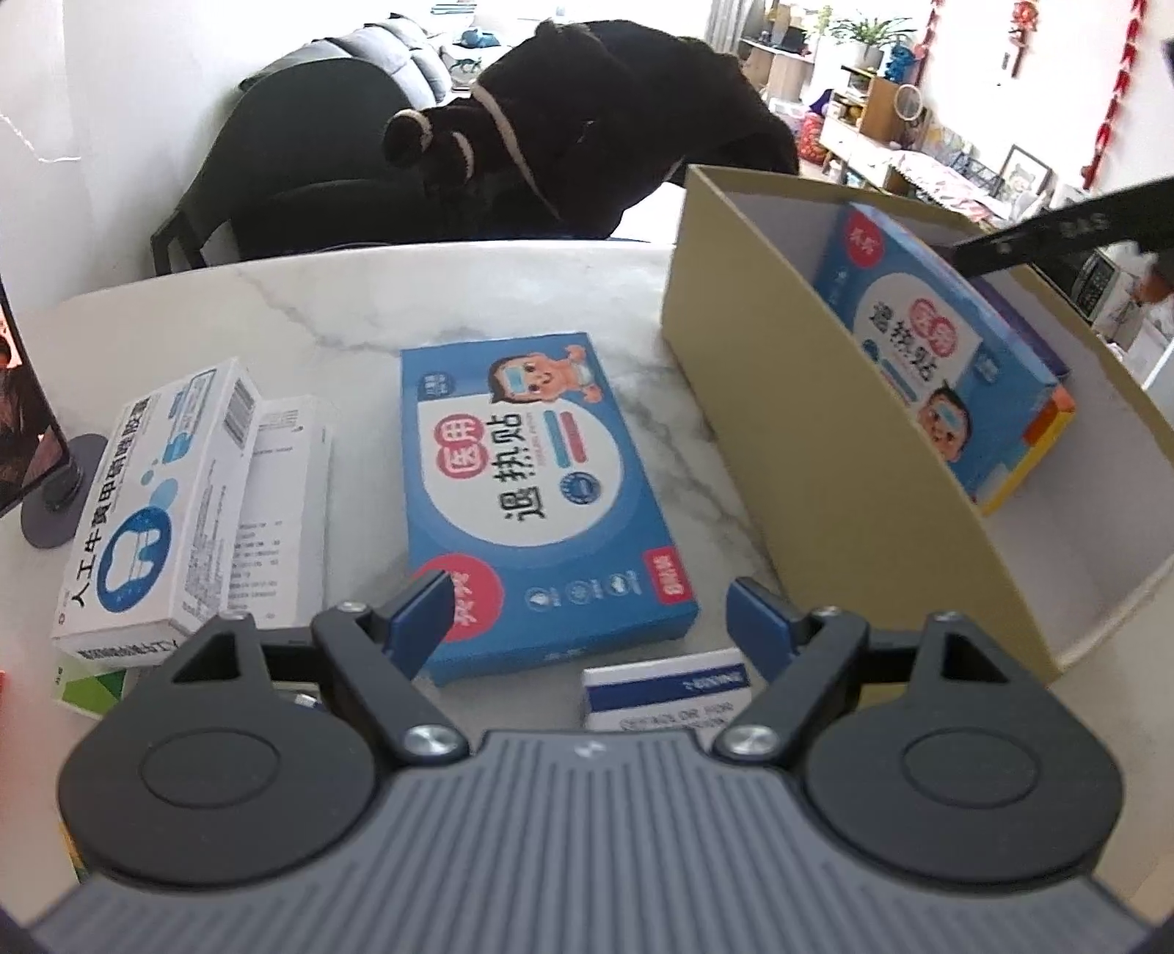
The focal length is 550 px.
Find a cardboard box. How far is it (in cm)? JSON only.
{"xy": [148, 564], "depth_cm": 13.8}
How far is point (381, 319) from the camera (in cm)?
33.4
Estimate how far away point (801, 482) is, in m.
0.210
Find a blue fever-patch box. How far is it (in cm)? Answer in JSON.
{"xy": [527, 492], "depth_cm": 22.8}
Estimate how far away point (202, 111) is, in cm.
69.5
